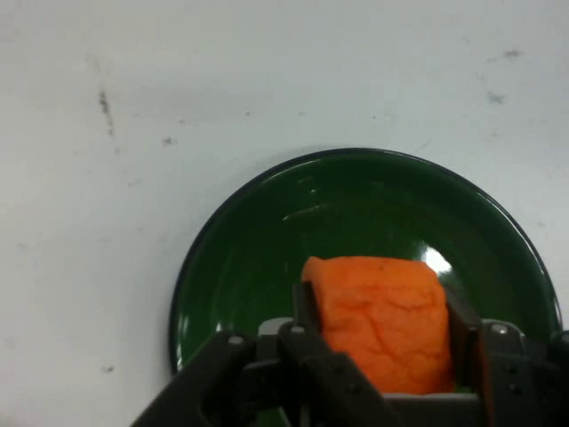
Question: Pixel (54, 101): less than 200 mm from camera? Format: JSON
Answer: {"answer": false}

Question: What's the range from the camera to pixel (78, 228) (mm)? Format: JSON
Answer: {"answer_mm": 364}

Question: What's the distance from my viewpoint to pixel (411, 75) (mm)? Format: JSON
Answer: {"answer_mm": 388}

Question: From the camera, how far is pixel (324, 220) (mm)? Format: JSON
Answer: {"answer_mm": 350}

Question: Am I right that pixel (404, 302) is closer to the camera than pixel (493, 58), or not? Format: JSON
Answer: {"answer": true}

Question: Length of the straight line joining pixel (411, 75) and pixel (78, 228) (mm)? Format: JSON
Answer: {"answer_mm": 255}

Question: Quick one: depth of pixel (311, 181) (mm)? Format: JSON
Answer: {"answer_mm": 347}

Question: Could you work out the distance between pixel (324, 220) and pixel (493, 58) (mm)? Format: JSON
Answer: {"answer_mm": 173}

